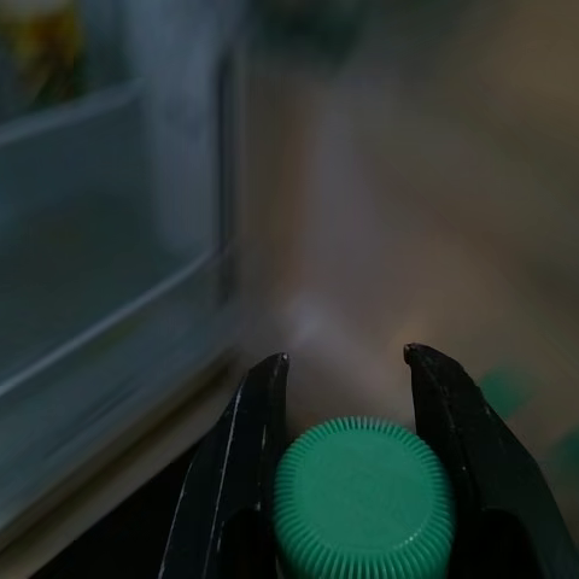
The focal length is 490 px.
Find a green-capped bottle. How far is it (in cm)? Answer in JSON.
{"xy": [363, 496], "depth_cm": 7.2}
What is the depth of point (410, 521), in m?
0.07
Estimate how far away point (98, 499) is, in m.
0.56
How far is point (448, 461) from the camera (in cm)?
7.9
